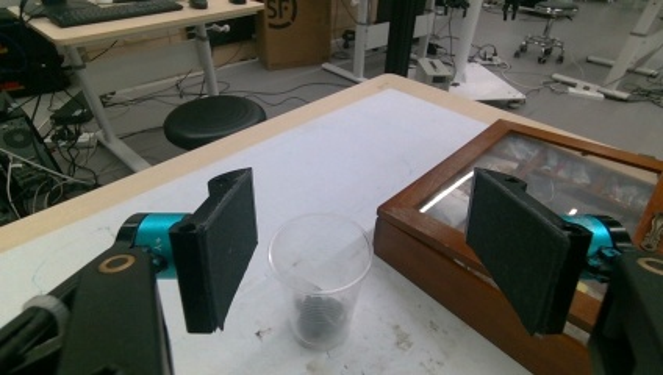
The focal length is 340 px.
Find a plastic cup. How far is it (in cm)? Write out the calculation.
Position in the image: (321, 250)
Edges: (307, 216), (347, 334)
Apparent size = sqrt((347 - 307)^2 + (334 - 216)^2) = 125 px
Real size ≈ 9.8 cm
Distance from the camera = focal length * real size / apparent size = 340 * 9.8 / 125 = 26.7 cm
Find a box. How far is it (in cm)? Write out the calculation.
Position in the image: (293, 22)
Edges: (257, 35), (330, 35)
Apparent size = 330 - 257 = 73 px
Real size ≈ 55.1 cm
Distance from the camera = focal length * real size / apparent size = 340 * 55.1 / 73 = 256.6 cm
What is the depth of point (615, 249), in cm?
7.2
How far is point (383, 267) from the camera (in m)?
0.332
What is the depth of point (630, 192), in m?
0.353
